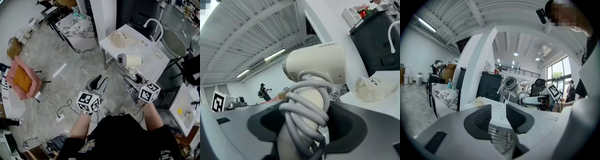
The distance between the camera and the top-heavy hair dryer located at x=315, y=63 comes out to 0.1 meters.
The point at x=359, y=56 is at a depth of 0.7 meters.
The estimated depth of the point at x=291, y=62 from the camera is 0.1 meters.
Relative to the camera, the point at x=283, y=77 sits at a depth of 4.3 meters.
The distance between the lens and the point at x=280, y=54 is 4.0 meters.
